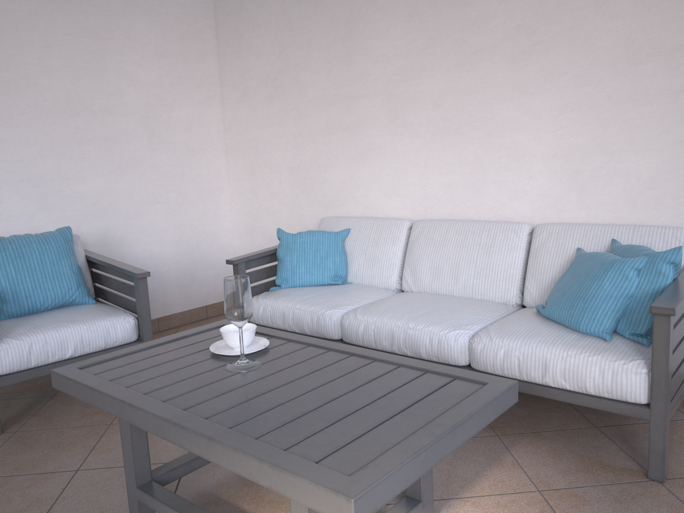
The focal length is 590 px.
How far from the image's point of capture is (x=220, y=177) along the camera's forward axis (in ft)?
14.3

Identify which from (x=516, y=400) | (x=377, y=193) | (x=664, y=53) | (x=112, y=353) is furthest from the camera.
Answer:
(x=377, y=193)

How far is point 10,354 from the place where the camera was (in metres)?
2.56

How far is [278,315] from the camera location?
303cm

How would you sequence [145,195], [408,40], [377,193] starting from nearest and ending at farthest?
[408,40] → [377,193] → [145,195]

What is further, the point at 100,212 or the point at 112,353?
the point at 100,212

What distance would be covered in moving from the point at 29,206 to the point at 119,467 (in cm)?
183

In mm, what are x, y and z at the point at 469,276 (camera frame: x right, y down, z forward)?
(615, 98, 2849)

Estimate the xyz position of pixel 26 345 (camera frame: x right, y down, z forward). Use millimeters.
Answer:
(-1388, 389, 2605)

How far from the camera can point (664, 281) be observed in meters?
2.08

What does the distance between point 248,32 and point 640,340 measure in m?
3.16

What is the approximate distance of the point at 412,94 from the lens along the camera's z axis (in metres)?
3.26

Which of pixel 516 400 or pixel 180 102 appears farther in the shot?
pixel 180 102

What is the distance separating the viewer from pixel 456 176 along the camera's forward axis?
3.16 m

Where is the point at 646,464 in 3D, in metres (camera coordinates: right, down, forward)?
(1.05, 0.72, 2.05)

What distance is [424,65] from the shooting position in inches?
125

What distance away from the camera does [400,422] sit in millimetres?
1407

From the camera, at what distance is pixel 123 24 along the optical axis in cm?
371

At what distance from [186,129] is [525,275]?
2545 millimetres

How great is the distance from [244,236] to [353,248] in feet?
4.24

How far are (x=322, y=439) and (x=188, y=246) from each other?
10.0 ft

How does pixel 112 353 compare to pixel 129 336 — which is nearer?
pixel 112 353

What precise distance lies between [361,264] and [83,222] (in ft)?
5.67
